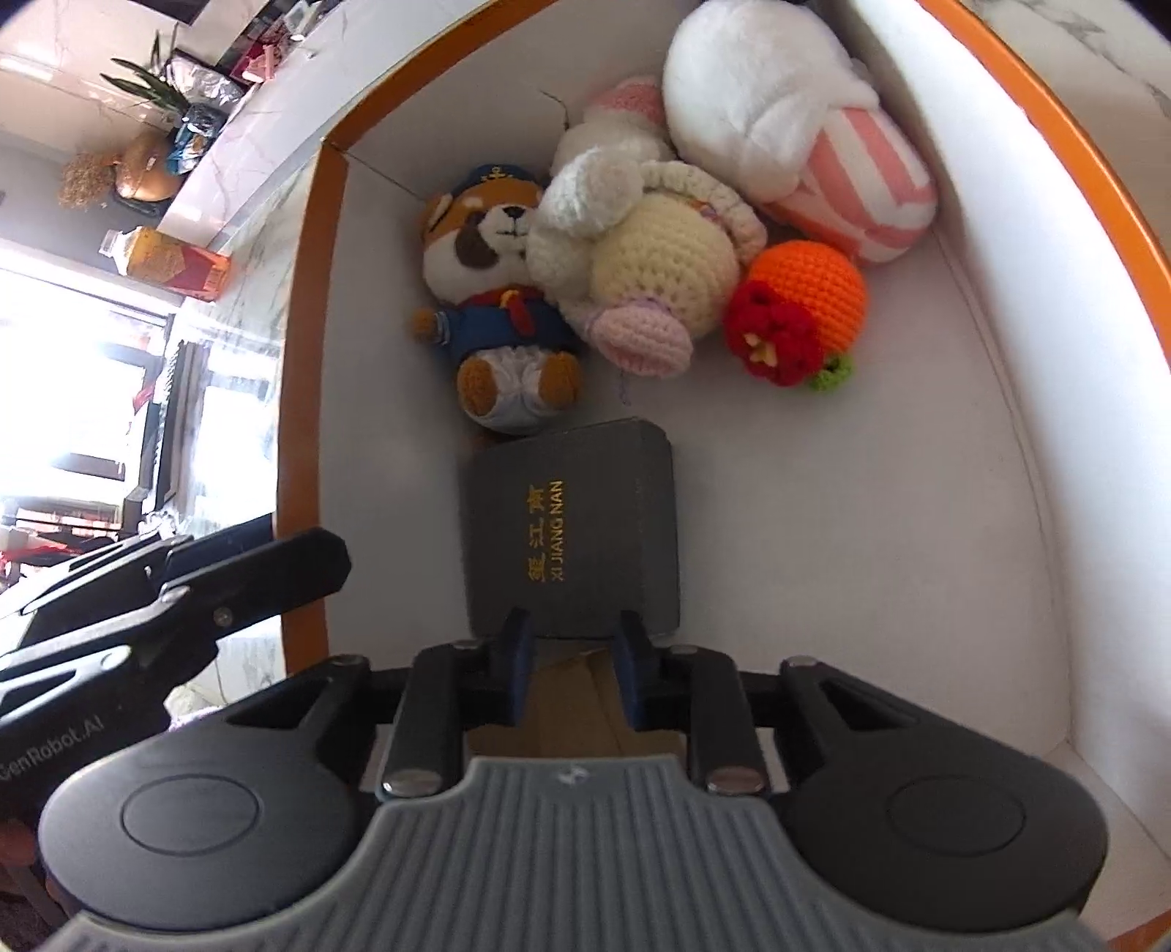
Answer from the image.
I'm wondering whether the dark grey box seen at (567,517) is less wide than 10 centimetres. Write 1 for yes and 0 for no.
1
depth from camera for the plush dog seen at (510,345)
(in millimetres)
approx. 202 millimetres
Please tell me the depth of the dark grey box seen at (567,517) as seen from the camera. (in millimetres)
approx. 187 millimetres
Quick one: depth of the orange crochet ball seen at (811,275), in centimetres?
approx. 14.5 centimetres
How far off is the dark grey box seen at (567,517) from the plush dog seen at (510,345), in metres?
approx. 0.070 metres
